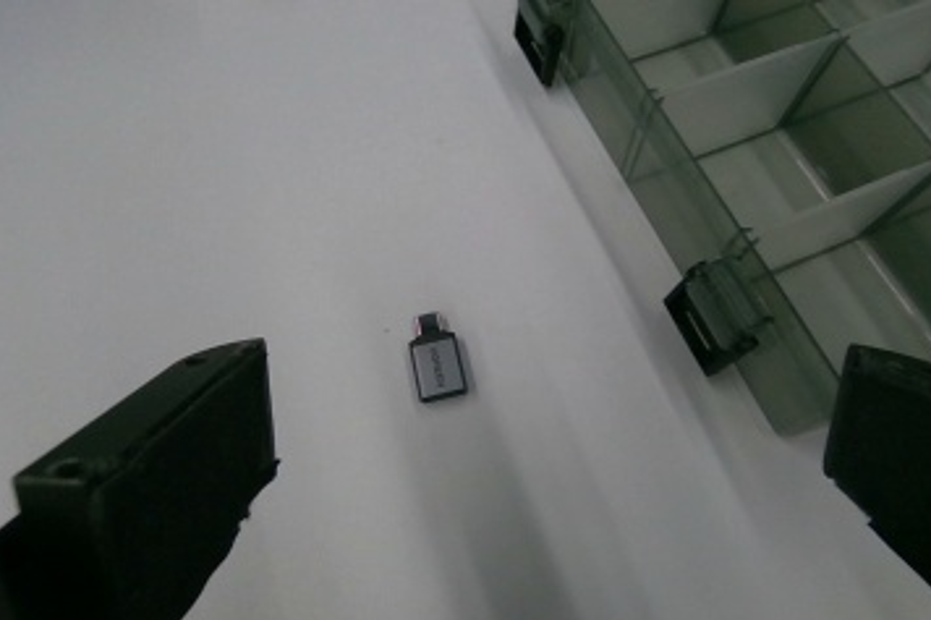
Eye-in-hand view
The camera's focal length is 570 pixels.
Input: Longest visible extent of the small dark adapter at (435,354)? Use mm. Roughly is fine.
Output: Approx. 26 millimetres
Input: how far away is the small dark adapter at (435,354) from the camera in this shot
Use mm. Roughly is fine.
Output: Approx. 170 millimetres
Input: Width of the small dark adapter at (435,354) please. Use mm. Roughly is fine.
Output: Approx. 13 millimetres
